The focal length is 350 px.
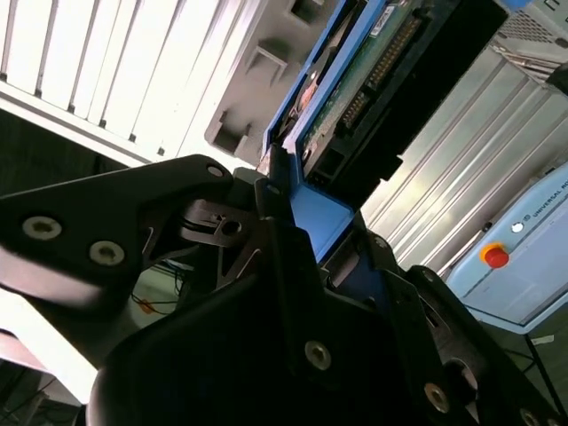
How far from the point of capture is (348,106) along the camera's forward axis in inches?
4.88

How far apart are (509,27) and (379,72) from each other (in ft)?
0.89

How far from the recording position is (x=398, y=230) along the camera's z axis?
53.8 cm

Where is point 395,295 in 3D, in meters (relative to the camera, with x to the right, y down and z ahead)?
(0.031, 0.023, 0.095)

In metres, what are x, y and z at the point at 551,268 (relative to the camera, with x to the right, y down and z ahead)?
(0.421, 0.090, 0.544)

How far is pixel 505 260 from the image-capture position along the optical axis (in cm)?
49.3

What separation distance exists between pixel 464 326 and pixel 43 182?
1651mm

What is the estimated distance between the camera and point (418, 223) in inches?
20.95

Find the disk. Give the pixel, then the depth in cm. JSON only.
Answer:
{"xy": [373, 62], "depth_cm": 11.8}

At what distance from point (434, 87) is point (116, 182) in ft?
0.33

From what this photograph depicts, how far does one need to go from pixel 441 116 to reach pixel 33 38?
495mm

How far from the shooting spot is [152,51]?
1.327 feet

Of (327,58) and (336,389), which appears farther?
(327,58)

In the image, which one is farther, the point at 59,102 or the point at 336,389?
the point at 59,102

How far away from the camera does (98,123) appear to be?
1.467ft

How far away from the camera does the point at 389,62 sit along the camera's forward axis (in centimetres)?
11.5

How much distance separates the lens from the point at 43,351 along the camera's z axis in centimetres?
6.7
